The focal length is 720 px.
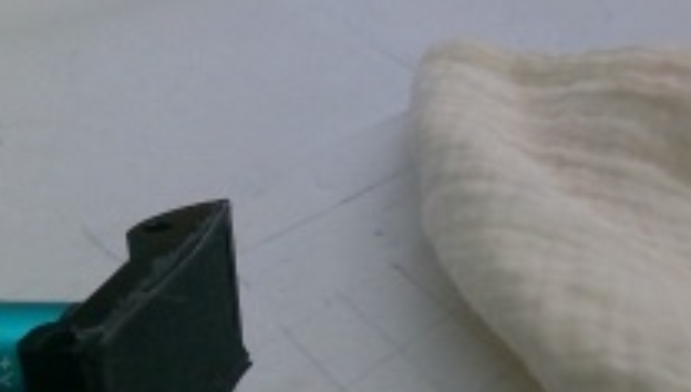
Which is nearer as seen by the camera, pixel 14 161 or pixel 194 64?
pixel 14 161

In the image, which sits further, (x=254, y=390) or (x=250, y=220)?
(x=250, y=220)

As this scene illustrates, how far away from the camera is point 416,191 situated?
0.792ft

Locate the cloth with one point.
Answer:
(629,244)

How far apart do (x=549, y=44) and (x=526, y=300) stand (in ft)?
0.67

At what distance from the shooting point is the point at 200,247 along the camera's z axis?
0.293 ft

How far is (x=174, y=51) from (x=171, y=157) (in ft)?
0.25

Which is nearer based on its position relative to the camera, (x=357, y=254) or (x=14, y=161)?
(x=357, y=254)

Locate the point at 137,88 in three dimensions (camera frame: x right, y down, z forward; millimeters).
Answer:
(-78, -41, 286)

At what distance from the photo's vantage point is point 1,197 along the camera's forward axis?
23.4cm

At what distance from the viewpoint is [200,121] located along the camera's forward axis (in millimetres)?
270

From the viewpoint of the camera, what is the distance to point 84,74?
294mm

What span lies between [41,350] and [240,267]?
144mm

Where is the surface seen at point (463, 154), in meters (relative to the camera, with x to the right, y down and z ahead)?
(0.032, -0.011, 0.190)

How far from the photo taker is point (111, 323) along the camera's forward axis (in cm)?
7.1

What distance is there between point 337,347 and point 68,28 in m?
0.21

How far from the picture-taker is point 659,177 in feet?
0.62

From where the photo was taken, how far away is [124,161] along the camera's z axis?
25.0cm
